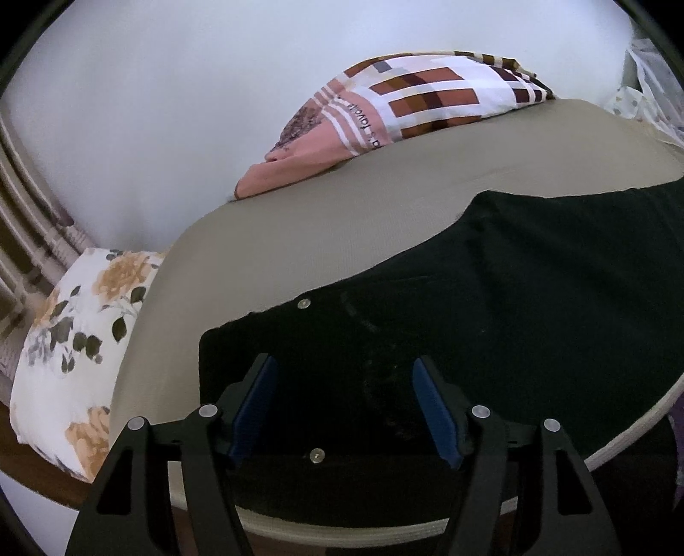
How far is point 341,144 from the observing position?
1.295ft

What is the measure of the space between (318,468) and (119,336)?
20.02 inches

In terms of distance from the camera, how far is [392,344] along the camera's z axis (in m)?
0.171

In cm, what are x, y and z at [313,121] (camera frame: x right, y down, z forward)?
(-6.6, -36.0, 48.2)

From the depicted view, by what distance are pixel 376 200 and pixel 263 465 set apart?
1.031 ft

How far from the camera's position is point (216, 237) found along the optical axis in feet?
1.569

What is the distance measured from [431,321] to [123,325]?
0.571 meters

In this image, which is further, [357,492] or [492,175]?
[492,175]

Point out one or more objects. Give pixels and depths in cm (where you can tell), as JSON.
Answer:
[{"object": "beige bed cover", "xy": [342, 201], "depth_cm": 35.8}, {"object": "floral pillow", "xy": [81, 342]}, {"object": "white wall", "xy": [128, 107]}]

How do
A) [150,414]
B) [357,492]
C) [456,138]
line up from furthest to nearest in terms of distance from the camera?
[456,138], [150,414], [357,492]

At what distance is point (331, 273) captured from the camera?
279 mm

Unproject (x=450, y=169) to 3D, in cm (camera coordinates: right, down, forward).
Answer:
(14.5, -16.2, 30.9)

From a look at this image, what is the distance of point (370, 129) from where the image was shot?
377 millimetres

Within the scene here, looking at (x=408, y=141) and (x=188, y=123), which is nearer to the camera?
(x=408, y=141)

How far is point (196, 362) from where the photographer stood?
0.283 metres

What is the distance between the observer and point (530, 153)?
270mm

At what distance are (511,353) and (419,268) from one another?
9.7 cm

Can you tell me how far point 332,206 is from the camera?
36.2cm
